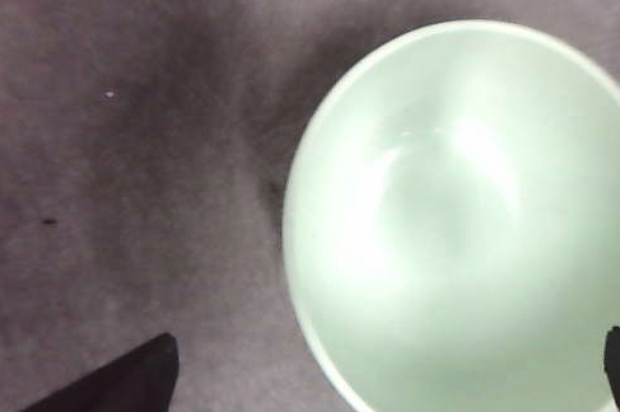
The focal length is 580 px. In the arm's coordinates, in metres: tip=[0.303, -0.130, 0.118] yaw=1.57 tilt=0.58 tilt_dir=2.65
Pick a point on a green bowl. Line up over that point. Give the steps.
Green bowl: pixel (481, 212)
Going straight down, the gripper lands at: (336, 329)
Offset right in the image ≈ 0.068 m
Offset up in the image ≈ 0.044 m
Image right, in the arm's axes = (cos(yaw), sin(yaw)) = (cos(1.57), sin(1.57)) = (0.001, 1.000)
Image up, in the arm's axes = (-sin(yaw), cos(yaw)) = (-1.000, 0.001)
Move = offset right × image right + offset up × image up = 0.068 × (0.001, 1.000) + 0.044 × (-1.000, 0.001) = (-0.044, 0.068) m
Target = tip + move = (0.303, -0.130) + (-0.044, 0.068) = (0.259, -0.062) m
Length of the move = √((-0.044)² + 0.068²) = 0.081 m
Lined up before moving (within 0.02 m)? 0.081 ≥ 0.02, so no
